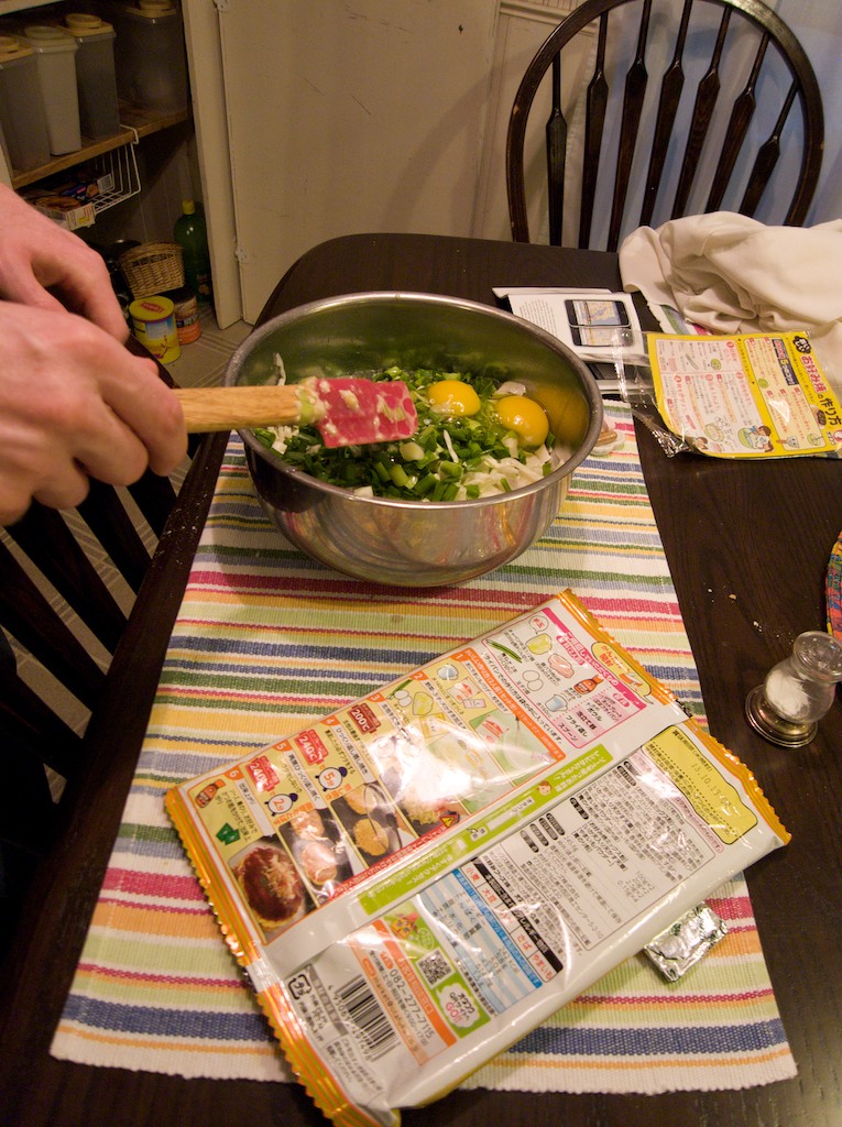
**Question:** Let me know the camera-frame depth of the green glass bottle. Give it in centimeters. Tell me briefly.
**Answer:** It's 176.6 cm away.

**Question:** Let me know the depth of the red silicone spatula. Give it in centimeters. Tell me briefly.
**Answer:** It's 53.0 cm away.

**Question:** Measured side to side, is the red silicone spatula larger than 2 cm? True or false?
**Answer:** true

